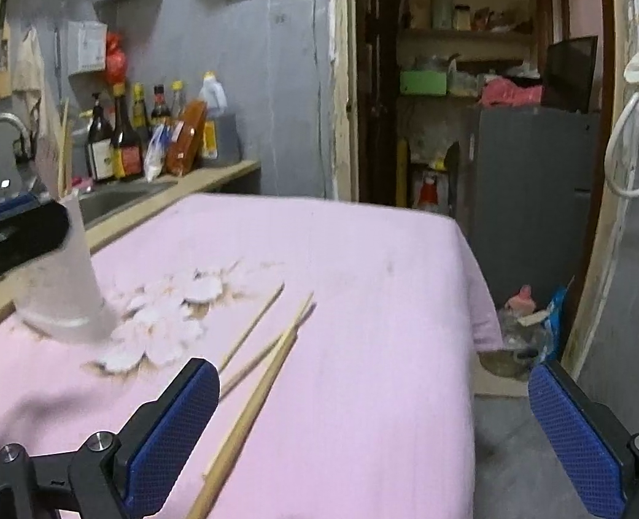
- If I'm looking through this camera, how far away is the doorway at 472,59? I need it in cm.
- Roughly 166.6 centimetres from the viewpoint.
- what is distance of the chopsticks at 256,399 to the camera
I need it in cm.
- I'd estimate 22.9 centimetres.
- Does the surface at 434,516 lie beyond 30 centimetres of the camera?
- Nope.
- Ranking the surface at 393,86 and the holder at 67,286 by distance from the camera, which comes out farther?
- Looks like the surface at 393,86.
